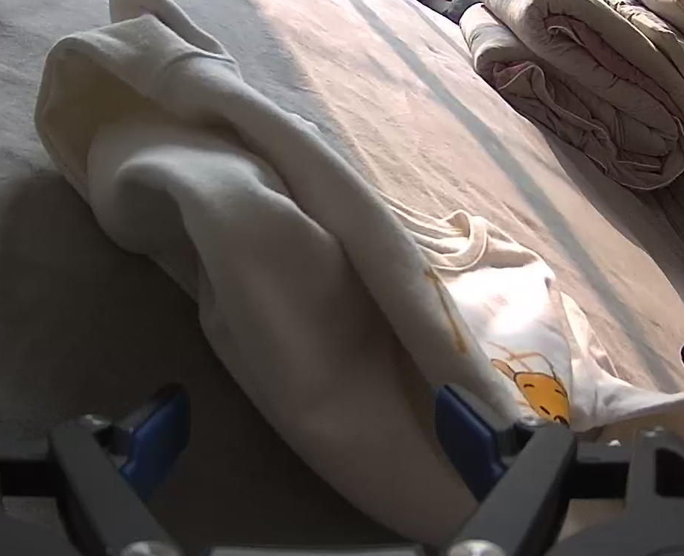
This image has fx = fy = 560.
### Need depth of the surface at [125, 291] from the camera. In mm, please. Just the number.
197

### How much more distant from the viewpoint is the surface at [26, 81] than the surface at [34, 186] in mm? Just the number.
43

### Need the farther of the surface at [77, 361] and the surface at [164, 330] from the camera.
surface at [164, 330]

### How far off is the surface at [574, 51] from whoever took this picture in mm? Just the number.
893

